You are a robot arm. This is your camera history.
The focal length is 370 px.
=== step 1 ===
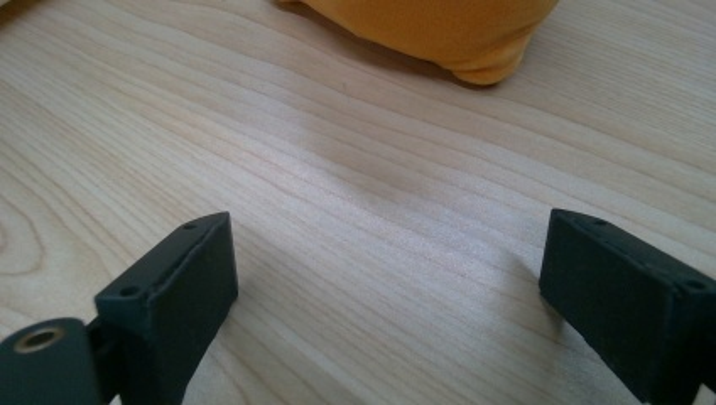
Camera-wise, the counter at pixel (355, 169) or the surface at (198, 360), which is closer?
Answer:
the surface at (198, 360)
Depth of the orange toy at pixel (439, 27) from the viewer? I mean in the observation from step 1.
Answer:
about 11.4 centimetres
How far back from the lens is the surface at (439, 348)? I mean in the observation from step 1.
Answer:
about 9.5 centimetres
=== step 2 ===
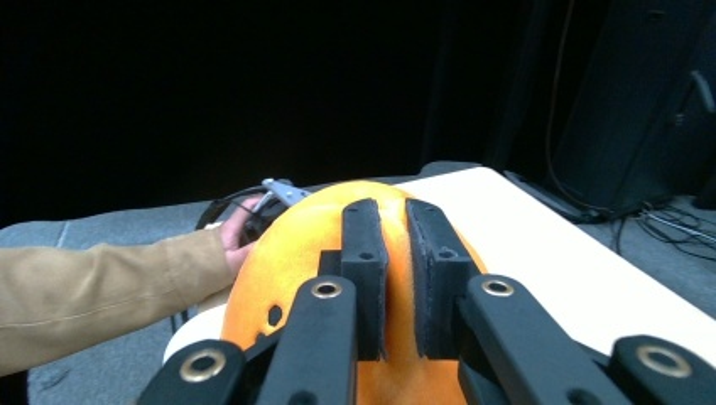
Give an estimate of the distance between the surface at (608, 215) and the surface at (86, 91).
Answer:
about 209.8 centimetres
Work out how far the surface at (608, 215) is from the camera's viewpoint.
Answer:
about 164.6 centimetres
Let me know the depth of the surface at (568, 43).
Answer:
about 144.5 centimetres
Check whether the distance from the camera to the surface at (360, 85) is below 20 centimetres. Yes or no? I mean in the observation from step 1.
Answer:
yes
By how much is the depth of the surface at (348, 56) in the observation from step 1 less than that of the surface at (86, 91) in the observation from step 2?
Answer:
101.9 centimetres
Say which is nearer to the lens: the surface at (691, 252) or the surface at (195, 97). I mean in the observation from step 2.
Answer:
the surface at (195, 97)
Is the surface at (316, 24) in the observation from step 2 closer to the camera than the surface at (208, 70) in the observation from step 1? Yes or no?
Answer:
no
